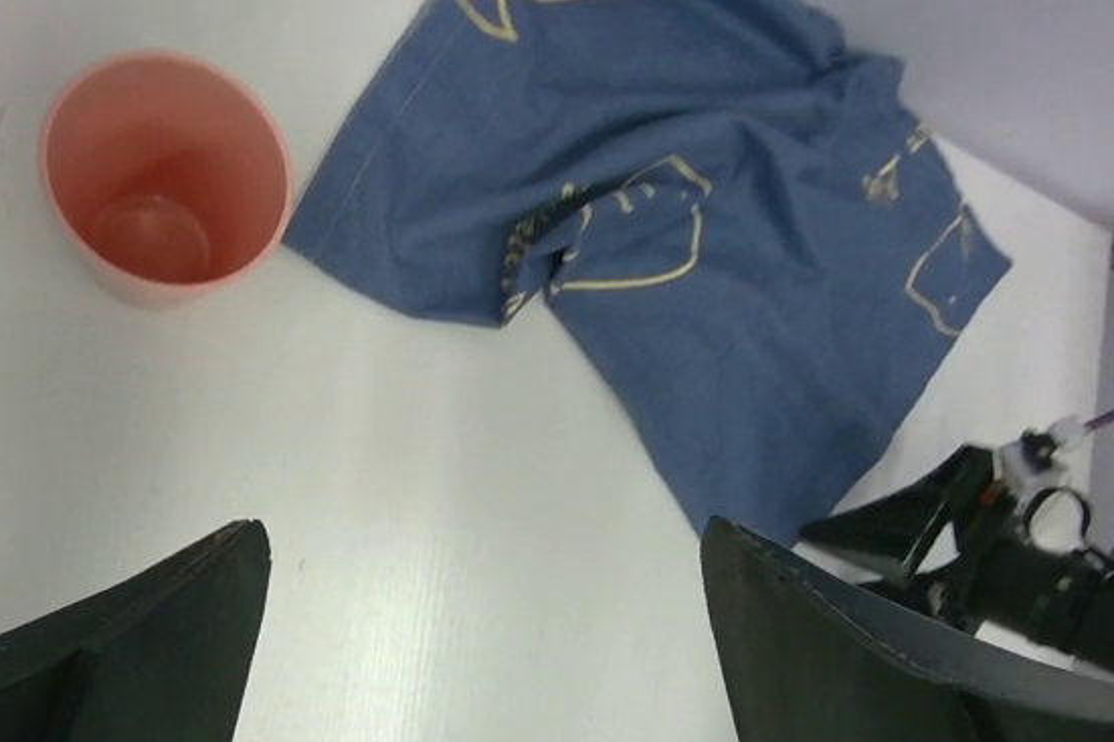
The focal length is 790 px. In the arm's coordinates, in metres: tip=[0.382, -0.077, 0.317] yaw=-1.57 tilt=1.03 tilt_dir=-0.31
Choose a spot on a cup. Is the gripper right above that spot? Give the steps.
Cup: pixel (168, 174)
Where the gripper would land: (230, 517)
Offset right in the picture ≈ -0.039 m
Offset up in the picture ≈ 0.163 m
Picture right, in the arm's axes = (cos(yaw), sin(yaw)) = (cos(-1.57), sin(-1.57)) = (0.001, -1.000)
Picture up, in the arm's axes = (-sin(yaw), cos(yaw)) = (1.000, 0.001)
Move = offset right * picture right + offset up * picture up = -0.039 * (0.001, -1.000) + 0.163 * (1.000, 0.001) = (0.163, 0.039) m
New position = tip + move = (0.382, -0.077) + (0.163, 0.039) = (0.545, -0.038) m
Length of the move = sqrt(0.163^2 + 0.039^2) = 0.168 m
Lined up (within 0.02 m)? 0.168 >= 0.02, so no
